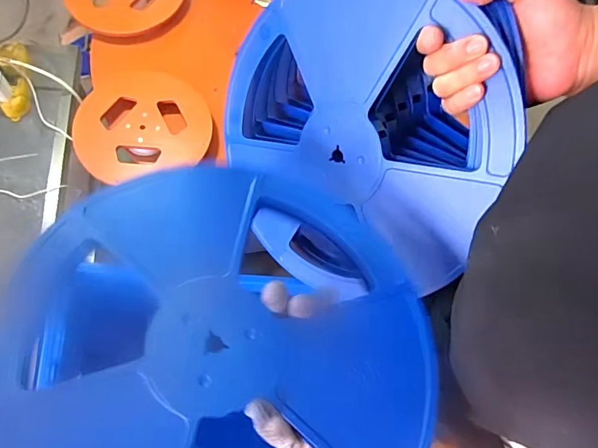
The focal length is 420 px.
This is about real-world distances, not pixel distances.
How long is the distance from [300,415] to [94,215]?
0.23 meters

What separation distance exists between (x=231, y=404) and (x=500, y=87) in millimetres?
308

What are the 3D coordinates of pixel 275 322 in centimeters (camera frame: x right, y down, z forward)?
(-1.9, 7.5, 31.6)

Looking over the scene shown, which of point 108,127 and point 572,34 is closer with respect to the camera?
point 572,34

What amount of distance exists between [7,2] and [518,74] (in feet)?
6.00

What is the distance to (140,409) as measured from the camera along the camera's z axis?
270 millimetres

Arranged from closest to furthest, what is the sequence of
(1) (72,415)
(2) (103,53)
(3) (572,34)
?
(1) (72,415), (3) (572,34), (2) (103,53)

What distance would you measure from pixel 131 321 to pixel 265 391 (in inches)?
4.38

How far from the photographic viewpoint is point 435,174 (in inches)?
15.53

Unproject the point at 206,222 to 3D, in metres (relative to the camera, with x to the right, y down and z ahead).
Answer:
(-0.079, 0.000, 0.354)

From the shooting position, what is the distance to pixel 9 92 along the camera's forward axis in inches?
34.88

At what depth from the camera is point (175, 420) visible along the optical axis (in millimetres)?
267

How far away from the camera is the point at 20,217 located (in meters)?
0.82

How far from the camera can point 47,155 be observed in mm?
891

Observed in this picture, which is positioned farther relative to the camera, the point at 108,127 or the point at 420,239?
the point at 108,127

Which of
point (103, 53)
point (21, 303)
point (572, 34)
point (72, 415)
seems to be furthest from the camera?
point (103, 53)

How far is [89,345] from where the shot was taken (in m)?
0.28

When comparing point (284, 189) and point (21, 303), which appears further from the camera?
point (284, 189)

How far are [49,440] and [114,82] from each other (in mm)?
783

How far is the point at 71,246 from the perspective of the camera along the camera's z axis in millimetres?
317

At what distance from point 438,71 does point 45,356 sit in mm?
371

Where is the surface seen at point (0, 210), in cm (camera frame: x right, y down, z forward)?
(-61.3, -2.7, 81.8)

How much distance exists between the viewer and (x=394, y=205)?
1.397ft
